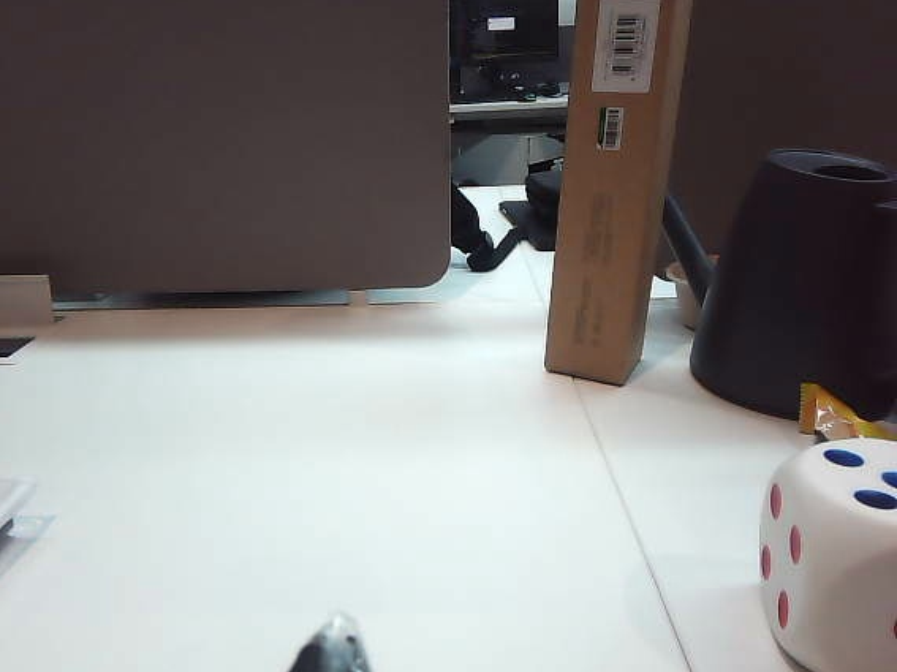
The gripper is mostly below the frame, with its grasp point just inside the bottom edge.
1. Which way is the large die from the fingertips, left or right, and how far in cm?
right by 17.3 centimetres
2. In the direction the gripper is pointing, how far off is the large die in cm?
15.0 centimetres
